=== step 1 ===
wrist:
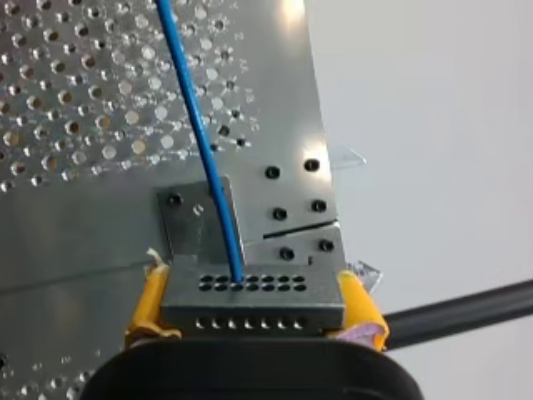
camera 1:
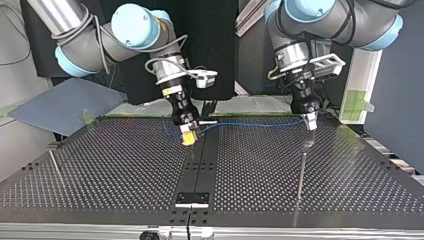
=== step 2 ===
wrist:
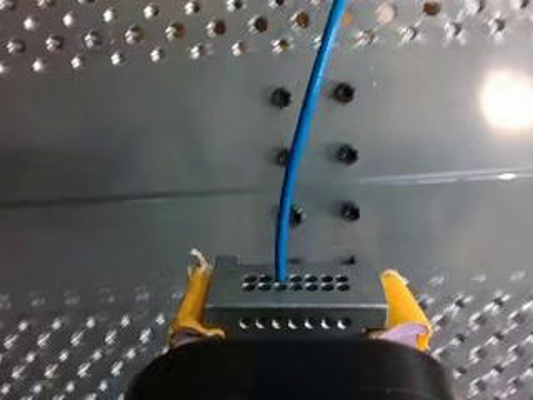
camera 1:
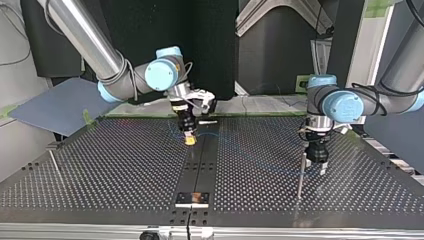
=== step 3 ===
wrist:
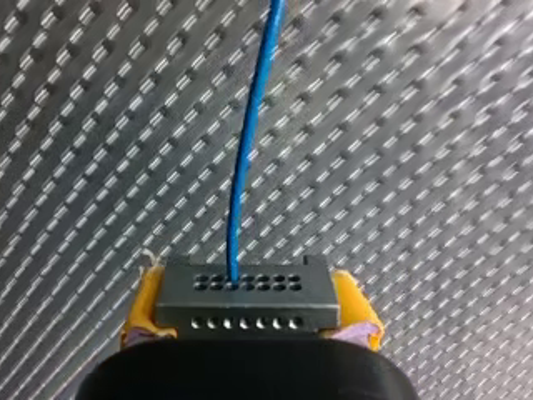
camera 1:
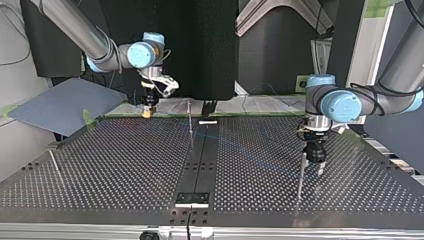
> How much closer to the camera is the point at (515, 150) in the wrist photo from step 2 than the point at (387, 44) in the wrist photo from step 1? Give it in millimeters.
148
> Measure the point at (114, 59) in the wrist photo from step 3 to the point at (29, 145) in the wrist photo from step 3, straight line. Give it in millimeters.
80
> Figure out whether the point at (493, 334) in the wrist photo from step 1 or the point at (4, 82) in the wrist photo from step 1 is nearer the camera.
point at (4, 82) in the wrist photo from step 1
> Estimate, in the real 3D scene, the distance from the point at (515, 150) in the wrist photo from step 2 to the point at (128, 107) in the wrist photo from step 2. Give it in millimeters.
192
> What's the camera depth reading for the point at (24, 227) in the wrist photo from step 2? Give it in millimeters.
276
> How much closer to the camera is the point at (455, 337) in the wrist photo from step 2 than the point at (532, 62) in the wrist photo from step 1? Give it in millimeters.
147
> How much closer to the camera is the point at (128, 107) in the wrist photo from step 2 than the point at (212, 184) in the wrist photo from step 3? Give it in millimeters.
57
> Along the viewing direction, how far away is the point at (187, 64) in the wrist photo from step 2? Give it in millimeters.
249
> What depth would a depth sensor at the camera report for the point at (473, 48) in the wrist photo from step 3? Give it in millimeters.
267
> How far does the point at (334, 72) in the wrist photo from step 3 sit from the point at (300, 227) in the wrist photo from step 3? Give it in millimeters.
106
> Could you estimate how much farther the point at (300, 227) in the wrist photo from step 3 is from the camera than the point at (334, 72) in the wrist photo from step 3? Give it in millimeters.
60
